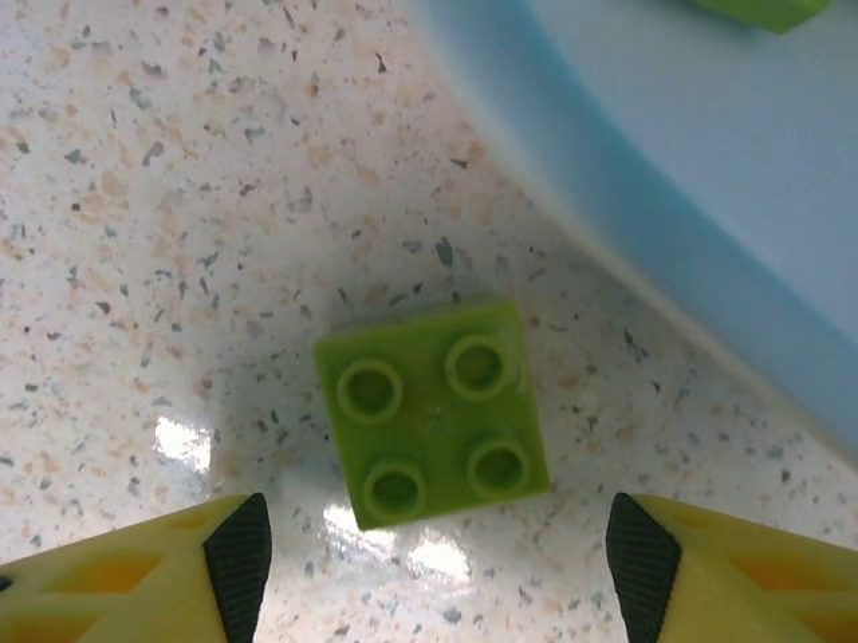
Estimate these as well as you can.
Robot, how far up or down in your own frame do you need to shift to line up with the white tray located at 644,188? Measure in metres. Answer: Roughly 0.053 metres up.
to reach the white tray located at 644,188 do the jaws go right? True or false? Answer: True
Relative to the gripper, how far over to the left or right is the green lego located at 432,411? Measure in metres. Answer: 0.001 metres left, approximately.
